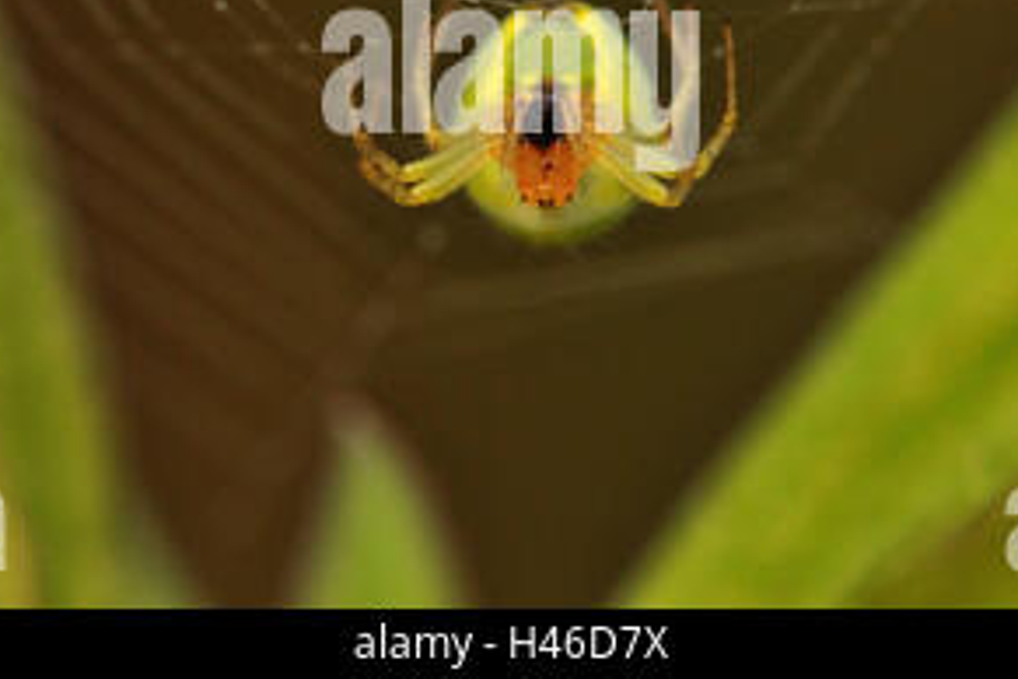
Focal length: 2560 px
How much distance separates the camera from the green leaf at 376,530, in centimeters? Its depth is about 6.5 centimeters.
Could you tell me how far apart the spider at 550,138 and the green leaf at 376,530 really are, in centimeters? Somewhere around 1.2 centimeters.
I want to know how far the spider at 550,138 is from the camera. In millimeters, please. It's 70 millimeters away.
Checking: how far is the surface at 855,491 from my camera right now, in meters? Roughly 0.056 meters from the viewpoint.
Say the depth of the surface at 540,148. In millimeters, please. 70 millimeters.
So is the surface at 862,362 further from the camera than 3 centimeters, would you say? yes
